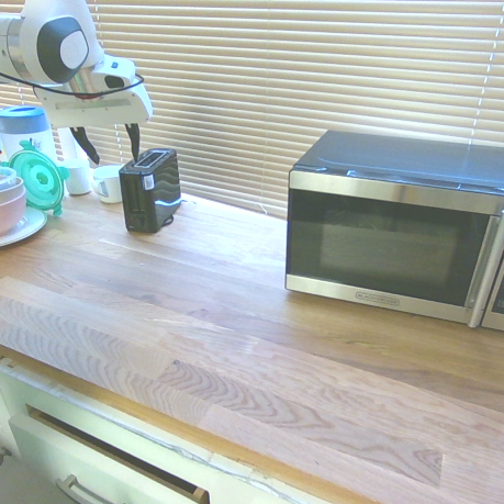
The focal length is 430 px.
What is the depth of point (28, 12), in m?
0.623
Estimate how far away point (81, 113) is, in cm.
82.0
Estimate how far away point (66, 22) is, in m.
0.639
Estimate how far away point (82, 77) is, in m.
0.740
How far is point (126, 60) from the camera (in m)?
0.783
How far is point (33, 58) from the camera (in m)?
0.621
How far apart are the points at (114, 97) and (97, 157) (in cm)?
15.8
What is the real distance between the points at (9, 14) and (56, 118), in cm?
21.3
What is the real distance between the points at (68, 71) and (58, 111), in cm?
18.3
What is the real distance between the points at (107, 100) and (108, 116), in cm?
3.3
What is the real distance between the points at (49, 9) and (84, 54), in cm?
7.0
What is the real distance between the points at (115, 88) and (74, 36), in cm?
12.9
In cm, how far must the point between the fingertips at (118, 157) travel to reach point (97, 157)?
4.2
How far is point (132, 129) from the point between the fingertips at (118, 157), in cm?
9.2
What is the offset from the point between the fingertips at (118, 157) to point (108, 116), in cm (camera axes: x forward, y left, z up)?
-9.7, -1.4, 5.4
